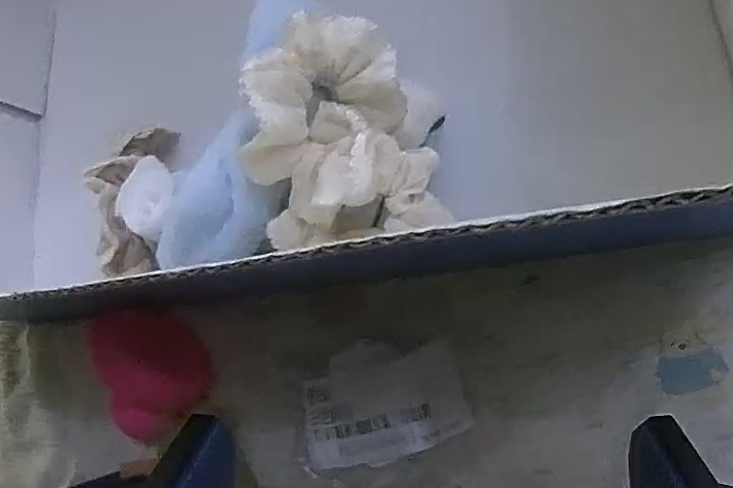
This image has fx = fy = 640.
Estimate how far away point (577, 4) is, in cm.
19.5
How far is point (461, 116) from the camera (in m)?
0.20
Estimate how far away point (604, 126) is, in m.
0.19
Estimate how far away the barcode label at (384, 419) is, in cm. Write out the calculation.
Physical size ~ 3.9 cm
Edges: (366, 341), (395, 462)
Size in pixels = sqrt((395 - 366)**2 + (462 - 341)**2) = 124 px
Depth = focal length * physical size / size in pixels = 640 * 3.9 / 124 = 20.1 cm
